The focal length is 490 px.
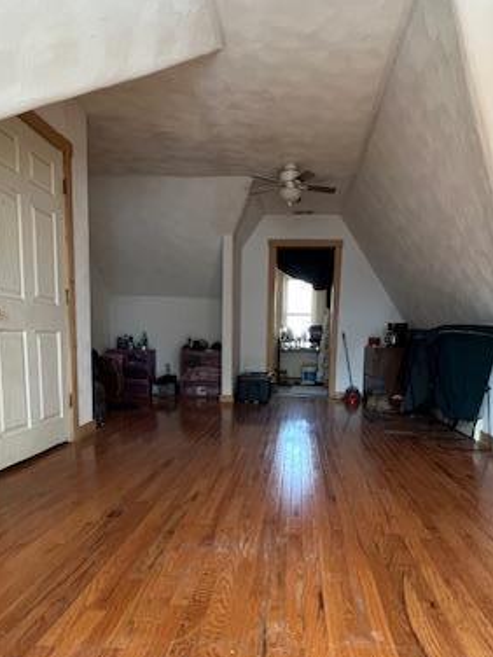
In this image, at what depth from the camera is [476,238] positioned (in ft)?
10.5

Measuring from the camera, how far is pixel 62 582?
1473mm

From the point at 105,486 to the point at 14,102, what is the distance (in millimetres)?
1681

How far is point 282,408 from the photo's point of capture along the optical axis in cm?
529

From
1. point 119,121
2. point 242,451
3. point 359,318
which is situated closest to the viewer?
point 242,451

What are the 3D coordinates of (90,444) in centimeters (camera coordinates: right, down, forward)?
(-109, 83, 338)

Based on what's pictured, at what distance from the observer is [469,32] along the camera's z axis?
7.41ft

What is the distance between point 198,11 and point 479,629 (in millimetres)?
2798

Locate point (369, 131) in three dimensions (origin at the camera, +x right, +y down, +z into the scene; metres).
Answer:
(0.95, -1.46, 3.95)

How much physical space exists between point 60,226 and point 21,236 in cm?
47

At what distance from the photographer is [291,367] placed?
8755 millimetres

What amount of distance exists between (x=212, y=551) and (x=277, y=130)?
3281 millimetres

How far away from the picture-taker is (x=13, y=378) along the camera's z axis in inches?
110

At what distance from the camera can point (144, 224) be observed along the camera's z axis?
569 cm

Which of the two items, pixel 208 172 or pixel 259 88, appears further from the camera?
pixel 208 172

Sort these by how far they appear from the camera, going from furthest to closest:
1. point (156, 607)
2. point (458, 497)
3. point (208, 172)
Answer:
1. point (208, 172)
2. point (458, 497)
3. point (156, 607)

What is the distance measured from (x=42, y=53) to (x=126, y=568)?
5.93ft

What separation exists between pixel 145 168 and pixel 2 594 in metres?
4.27

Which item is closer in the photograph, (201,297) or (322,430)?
(322,430)

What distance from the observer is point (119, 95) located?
11.6ft

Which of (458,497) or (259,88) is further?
(259,88)

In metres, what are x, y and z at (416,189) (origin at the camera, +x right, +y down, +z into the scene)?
(1.26, -0.98, 3.71)

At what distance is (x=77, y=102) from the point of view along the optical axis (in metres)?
3.63
